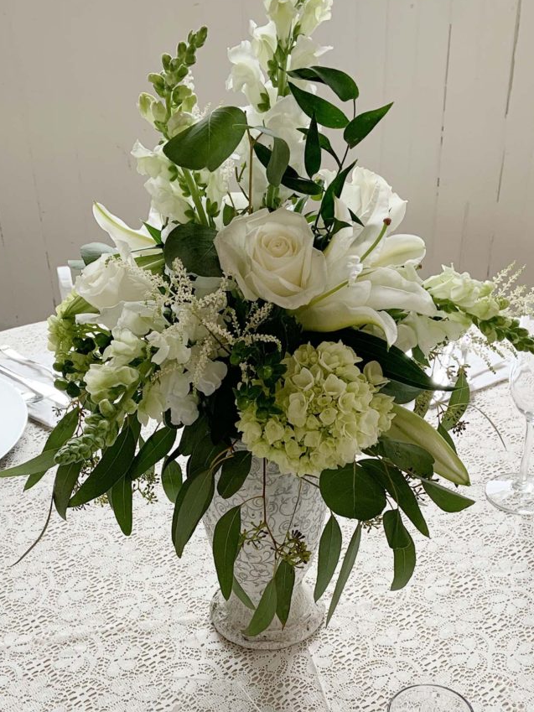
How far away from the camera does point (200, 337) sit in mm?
702

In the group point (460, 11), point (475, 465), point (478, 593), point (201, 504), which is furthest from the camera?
point (460, 11)

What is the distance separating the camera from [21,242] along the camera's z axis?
8.80 ft

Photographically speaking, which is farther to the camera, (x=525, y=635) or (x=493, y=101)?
(x=493, y=101)

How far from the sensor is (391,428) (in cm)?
75

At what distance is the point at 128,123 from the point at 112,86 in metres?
0.11

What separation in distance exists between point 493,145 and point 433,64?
0.27 meters

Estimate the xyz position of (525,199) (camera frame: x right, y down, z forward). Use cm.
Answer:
(70, -43, 233)

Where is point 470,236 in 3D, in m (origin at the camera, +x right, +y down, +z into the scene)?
(0.57, -0.34, 2.40)

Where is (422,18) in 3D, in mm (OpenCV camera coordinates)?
(396, -859, 2163)

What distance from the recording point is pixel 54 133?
98.3 inches

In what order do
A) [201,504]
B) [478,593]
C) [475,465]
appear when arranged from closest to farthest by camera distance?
[201,504] < [478,593] < [475,465]

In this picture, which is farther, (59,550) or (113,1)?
(113,1)

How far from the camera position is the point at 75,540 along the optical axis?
1014 millimetres

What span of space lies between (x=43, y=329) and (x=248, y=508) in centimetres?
75

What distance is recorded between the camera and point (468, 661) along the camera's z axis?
2.77 feet

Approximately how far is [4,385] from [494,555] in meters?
0.70

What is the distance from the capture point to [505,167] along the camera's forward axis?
90.6 inches

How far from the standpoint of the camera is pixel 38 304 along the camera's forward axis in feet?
9.10

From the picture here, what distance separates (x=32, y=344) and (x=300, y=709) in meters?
0.80

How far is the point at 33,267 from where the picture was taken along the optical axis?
2710 millimetres

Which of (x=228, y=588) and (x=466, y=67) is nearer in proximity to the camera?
(x=228, y=588)

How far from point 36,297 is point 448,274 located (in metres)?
2.21
